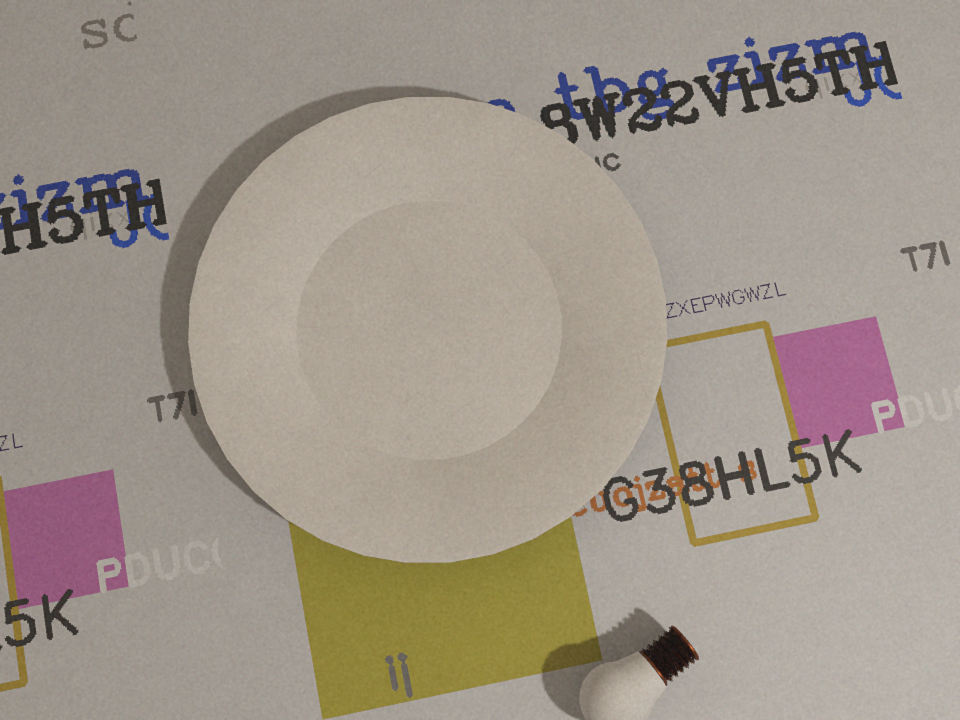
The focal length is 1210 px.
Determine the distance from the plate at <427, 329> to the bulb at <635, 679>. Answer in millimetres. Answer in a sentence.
It's about 162 mm.
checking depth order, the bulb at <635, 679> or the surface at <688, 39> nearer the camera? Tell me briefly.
Going with the bulb at <635, 679>.
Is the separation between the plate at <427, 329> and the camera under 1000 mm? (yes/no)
Yes.
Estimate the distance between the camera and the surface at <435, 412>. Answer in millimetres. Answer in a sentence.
The surface at <435, 412> sits about 495 mm away.
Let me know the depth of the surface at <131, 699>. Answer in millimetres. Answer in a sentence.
The depth is 476 mm.
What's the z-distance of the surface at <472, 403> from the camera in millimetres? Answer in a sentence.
I'd estimate 496 mm.
